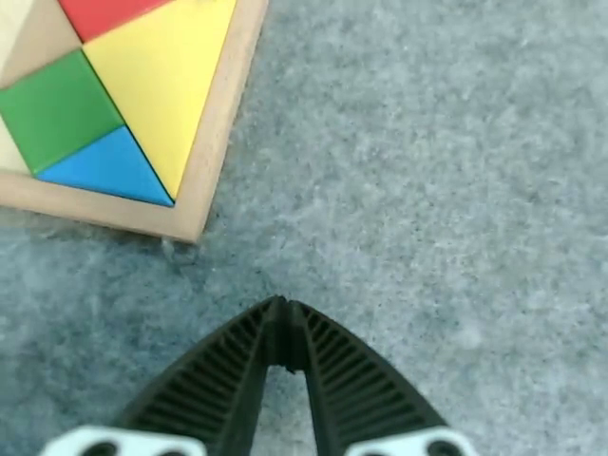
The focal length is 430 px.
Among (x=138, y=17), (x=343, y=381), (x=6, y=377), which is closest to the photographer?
(x=343, y=381)

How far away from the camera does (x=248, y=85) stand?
162 millimetres

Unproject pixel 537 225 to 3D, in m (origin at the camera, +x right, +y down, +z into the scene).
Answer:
(0.079, -0.001, 0.151)

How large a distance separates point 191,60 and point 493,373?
5.88 inches

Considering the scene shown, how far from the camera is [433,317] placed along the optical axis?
143mm

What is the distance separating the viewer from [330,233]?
14.9 centimetres

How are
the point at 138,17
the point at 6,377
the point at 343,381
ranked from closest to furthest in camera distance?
1. the point at 343,381
2. the point at 6,377
3. the point at 138,17

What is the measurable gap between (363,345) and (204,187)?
0.08m

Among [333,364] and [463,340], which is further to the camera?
[463,340]

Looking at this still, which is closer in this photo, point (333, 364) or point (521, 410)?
point (333, 364)

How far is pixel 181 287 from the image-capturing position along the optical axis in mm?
144

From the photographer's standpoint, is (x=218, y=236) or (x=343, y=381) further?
(x=218, y=236)

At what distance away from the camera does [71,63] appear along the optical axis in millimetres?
153

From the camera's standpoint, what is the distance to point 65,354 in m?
0.14

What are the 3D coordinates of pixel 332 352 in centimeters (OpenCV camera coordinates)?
(0.4, 3.0, 10.2)

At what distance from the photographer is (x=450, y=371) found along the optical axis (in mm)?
139

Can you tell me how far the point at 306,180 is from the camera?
6.05 inches

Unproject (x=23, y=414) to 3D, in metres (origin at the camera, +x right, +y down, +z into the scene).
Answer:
(-0.091, 0.058, 0.133)

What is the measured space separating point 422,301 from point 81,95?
13.8 cm

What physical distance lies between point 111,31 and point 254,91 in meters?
0.06

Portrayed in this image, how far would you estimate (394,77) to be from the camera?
164 mm

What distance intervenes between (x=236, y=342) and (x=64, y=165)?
92mm

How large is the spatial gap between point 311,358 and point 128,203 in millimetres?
84
